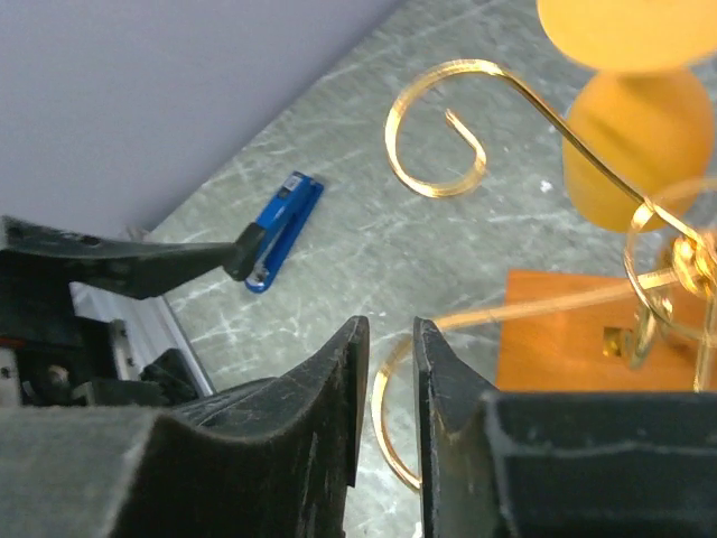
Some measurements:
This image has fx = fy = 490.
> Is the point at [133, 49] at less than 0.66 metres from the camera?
Yes.
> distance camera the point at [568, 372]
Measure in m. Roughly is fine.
It's roughly 0.43 metres from the lens.
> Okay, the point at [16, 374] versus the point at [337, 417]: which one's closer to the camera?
The nearer one is the point at [337, 417].
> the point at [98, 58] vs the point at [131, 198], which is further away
It's the point at [131, 198].
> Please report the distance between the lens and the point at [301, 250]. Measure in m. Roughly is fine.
0.59 metres or so.
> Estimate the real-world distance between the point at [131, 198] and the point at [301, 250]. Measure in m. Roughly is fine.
Looks like 0.25 metres.
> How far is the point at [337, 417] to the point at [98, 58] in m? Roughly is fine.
The distance is about 0.55 metres.
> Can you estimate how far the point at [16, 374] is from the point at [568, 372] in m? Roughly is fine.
About 0.40 metres, straight-line.
